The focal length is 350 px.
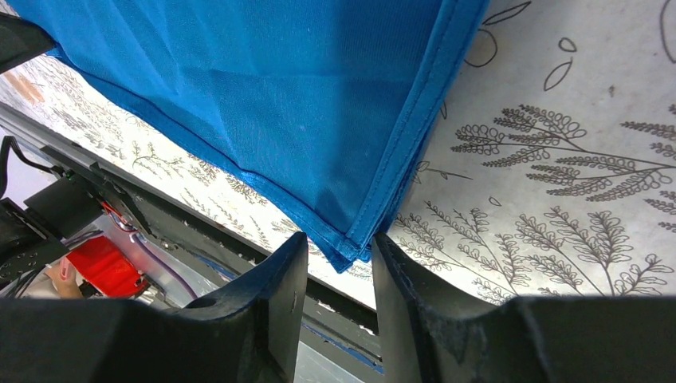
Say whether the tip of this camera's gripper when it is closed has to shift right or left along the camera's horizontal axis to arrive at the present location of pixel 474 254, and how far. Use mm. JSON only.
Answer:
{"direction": "right", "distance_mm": 51}

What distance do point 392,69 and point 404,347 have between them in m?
0.073

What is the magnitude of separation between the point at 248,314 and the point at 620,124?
8.8 cm

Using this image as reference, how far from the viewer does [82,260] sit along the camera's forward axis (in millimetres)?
744

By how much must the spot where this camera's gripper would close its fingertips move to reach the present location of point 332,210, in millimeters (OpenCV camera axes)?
(-3, -12, 9)

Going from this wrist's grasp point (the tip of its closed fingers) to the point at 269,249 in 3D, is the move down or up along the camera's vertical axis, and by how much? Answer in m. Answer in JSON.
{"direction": "down", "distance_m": 0.020}

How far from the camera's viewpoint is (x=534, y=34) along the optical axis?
0.074 m

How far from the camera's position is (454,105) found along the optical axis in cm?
9.5

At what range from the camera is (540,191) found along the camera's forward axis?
0.097m

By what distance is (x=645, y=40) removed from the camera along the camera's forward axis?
0.212 feet

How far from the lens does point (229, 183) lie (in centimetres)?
21.1

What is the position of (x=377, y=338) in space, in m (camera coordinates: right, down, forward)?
(0.025, 0.100, 0.241)

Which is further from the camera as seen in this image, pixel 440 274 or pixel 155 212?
pixel 155 212

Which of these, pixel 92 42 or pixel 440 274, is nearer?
pixel 440 274

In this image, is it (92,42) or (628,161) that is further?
(92,42)

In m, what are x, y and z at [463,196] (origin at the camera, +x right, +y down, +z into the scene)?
(0.041, 0.000, 0.115)

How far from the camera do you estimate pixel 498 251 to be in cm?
12.2

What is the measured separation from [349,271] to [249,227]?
83mm

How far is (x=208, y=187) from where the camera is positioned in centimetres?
23.6

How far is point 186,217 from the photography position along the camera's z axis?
1.074 feet

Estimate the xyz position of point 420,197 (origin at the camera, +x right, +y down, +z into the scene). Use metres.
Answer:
(0.029, 0.001, 0.126)

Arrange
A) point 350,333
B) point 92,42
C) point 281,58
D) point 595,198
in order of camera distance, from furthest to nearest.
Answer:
point 350,333 → point 92,42 → point 281,58 → point 595,198

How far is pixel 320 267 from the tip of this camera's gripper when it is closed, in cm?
7.6

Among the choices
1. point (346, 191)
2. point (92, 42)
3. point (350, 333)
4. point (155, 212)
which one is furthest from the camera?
point (155, 212)

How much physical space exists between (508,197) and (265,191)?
0.118 m

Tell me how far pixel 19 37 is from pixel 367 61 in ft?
0.714
